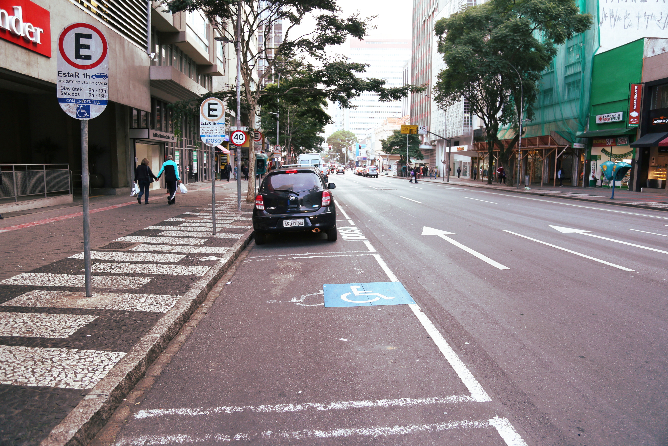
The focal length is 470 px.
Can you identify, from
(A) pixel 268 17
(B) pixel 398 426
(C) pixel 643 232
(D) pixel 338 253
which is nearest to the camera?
(B) pixel 398 426

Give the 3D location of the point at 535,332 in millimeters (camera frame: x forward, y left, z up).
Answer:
(4695, -2005, -1088)

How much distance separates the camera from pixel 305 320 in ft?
16.9

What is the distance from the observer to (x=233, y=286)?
6793mm

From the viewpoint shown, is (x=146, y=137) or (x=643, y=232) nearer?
(x=643, y=232)

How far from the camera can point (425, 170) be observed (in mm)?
73375

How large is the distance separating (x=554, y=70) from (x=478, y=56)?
839cm

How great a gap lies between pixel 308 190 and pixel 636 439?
757cm

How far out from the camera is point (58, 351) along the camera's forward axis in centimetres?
395

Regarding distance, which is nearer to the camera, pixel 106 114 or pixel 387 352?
pixel 387 352

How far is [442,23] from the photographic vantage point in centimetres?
3806

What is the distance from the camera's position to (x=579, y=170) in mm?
37062

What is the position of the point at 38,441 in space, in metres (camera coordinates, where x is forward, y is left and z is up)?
(2.71, 1.70, -1.26)

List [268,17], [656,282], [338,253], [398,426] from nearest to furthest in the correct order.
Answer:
[398,426]
[656,282]
[338,253]
[268,17]

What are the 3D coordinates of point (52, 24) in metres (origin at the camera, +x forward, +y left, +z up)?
(13.95, 8.34, 5.86)

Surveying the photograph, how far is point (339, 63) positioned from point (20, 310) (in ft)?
53.9

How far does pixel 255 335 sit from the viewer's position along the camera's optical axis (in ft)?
15.6

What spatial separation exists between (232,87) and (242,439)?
19.4m

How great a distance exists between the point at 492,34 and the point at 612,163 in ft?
42.8

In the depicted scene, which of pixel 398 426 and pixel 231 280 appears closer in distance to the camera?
pixel 398 426

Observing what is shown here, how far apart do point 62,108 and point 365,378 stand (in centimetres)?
438

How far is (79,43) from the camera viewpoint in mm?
5184

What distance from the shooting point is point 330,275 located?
7227 millimetres
